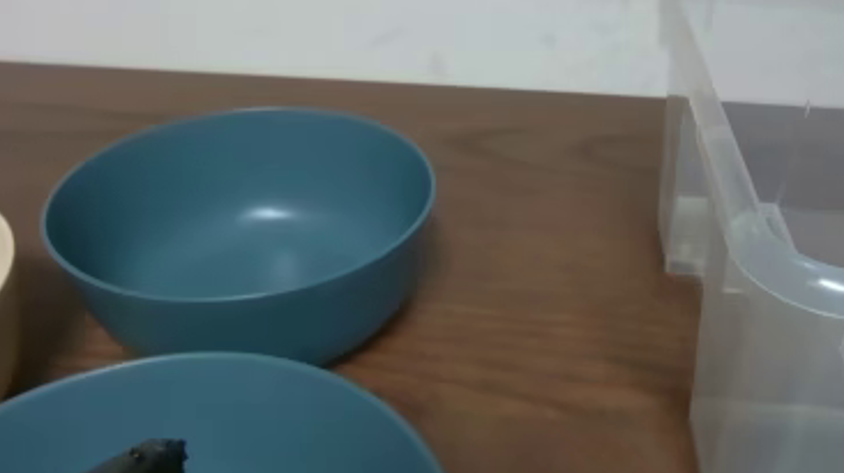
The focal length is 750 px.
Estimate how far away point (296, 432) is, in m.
0.250
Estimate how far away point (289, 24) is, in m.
0.589
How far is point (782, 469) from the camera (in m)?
0.240
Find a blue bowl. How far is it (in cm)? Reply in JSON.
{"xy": [234, 229], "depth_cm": 40.4}
